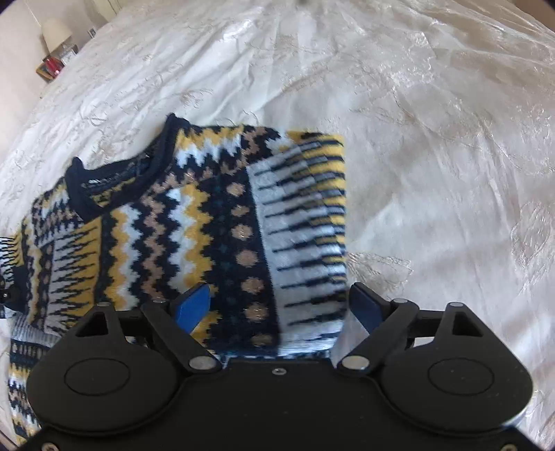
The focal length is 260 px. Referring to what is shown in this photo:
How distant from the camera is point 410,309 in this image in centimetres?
8.3

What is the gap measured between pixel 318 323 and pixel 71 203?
0.287m

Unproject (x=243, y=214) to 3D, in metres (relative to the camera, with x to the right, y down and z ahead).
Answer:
(-0.025, -0.009, 0.171)

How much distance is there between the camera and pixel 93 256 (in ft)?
0.597

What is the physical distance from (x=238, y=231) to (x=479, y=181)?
0.560 ft

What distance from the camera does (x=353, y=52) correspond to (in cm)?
23.5

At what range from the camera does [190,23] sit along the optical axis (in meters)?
0.422

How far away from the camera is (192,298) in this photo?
0.112 meters

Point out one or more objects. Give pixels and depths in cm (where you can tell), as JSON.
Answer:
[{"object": "sweater", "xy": [156, 235], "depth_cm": 17.8}, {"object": "broad bare stretch", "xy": [434, 138], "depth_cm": 15.9}, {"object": "lamp", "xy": [56, 31]}]

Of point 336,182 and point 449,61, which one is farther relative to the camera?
point 449,61

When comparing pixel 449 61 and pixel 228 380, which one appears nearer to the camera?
pixel 228 380

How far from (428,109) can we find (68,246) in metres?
0.355

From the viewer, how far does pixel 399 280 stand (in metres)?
0.137

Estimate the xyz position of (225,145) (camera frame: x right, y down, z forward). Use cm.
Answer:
(-4.5, -6.7, 20.0)

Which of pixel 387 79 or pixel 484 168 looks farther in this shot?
pixel 387 79

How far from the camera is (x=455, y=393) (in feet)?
0.124

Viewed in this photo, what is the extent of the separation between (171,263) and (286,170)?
10.2cm

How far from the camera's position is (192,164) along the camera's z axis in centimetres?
19.9
